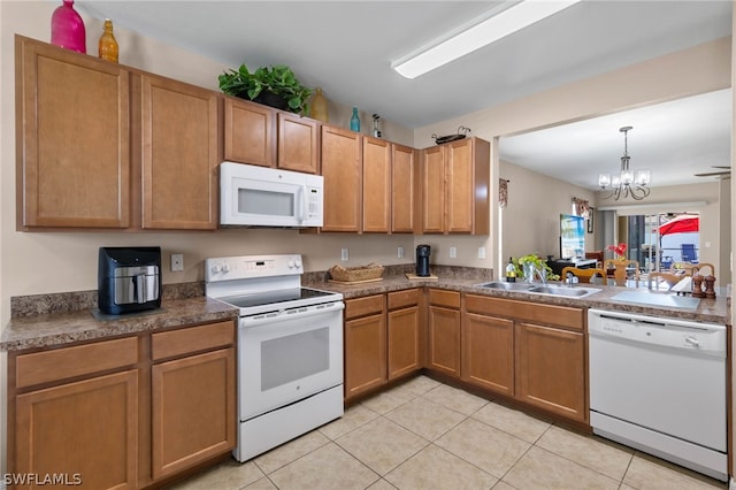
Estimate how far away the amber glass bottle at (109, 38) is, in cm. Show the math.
Edge pixels: (108, 18), (108, 61)
True size ≈ 23.4 cm
Apparent size = 61 - 18 = 43 px
Focal length ≈ 330 px
Distance = focal length · true size / apparent size = 330 · 23.4 / 43 = 179.6 cm
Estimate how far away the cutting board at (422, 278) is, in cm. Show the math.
Edge pixels: (406, 276), (438, 278)
True size ≈ 33.1 cm
Apparent size = √((438 - 406)² + (278 - 276)²) = 32 px
Distance = focal length · true size / apparent size = 330 · 33.1 / 32 = 341.3 cm
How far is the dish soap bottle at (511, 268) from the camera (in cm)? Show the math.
Edge pixels: (510, 257), (511, 282)
True size ≈ 24.9 cm
Apparent size = √((511 - 510)² + (282 - 257)²) = 25 px
Distance = focal length · true size / apparent size = 330 · 24.9 / 25 = 328.7 cm
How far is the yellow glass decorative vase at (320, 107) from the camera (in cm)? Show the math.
Edge pixels: (319, 88), (319, 121)
True size ≈ 27.9 cm
Apparent size = 121 - 88 = 33 px
Distance = focal length · true size / apparent size = 330 · 27.9 / 33 = 279.0 cm
